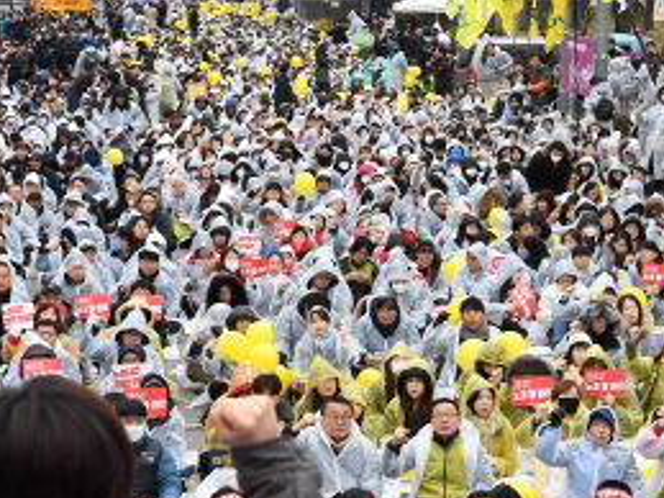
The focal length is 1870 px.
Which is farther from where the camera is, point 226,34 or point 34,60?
point 226,34

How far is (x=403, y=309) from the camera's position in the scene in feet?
46.3

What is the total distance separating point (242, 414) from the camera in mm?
2234

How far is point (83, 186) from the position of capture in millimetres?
19441

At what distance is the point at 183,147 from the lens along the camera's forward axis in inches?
886

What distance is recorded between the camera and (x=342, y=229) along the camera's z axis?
17.4m

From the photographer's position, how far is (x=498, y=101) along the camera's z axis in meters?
28.6

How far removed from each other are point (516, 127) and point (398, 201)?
740cm

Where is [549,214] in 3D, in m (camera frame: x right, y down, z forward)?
(2.07, -0.33, 17.79)

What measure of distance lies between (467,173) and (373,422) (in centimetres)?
989

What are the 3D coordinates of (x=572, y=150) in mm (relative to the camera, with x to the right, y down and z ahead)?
(2777, -1138, 21552)

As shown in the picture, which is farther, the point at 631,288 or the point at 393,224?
the point at 393,224

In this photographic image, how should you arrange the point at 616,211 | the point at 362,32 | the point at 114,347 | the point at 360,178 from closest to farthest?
1. the point at 114,347
2. the point at 616,211
3. the point at 360,178
4. the point at 362,32

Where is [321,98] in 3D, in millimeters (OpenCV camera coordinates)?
(-170, -2485, 30929)

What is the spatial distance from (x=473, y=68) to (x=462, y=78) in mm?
1473

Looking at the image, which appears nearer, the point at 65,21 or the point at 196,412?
the point at 196,412

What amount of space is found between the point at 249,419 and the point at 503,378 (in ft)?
31.4

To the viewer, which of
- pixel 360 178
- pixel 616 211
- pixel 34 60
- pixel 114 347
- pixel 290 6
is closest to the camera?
pixel 114 347

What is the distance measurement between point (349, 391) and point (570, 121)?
49.1ft

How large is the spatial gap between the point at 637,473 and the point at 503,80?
24.8m

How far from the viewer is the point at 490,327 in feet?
44.1

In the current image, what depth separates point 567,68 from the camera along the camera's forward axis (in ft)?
87.2

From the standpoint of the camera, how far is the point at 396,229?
1697 cm
